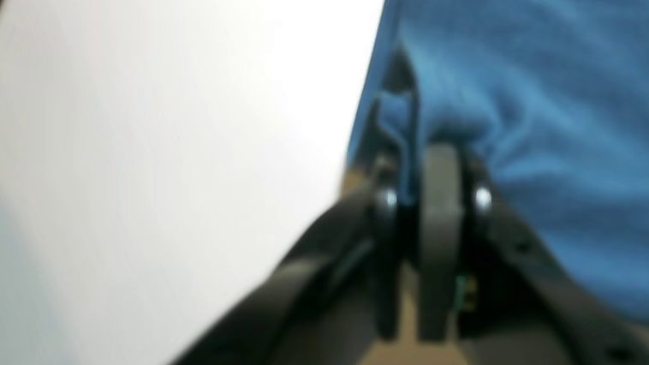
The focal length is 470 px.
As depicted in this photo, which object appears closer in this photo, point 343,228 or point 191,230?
point 343,228

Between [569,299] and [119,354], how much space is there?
7.60 inches

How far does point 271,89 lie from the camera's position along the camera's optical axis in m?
0.234

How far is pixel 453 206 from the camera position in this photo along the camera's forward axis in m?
0.095

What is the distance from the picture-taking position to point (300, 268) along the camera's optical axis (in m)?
0.082

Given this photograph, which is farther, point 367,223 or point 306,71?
point 306,71

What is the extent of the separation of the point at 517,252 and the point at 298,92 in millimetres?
167

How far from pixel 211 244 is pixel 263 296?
0.146m

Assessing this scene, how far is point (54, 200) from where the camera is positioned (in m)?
0.229

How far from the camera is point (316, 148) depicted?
0.223 meters

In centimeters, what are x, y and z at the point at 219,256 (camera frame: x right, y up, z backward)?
(-4.4, -3.3, -21.4)

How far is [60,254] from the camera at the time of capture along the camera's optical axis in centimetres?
22.3

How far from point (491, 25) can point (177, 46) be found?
14.9 cm

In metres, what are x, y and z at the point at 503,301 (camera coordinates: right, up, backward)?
(0.033, -0.022, -0.082)

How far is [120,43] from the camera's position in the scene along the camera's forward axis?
249 mm

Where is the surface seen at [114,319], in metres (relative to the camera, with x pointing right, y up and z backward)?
(-0.085, -0.057, -0.212)

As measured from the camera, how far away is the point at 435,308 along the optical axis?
0.328ft

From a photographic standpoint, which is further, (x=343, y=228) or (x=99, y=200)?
(x=99, y=200)

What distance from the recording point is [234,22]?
0.807 feet

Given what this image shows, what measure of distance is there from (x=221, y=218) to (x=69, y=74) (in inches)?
4.00

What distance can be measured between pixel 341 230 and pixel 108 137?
0.176m
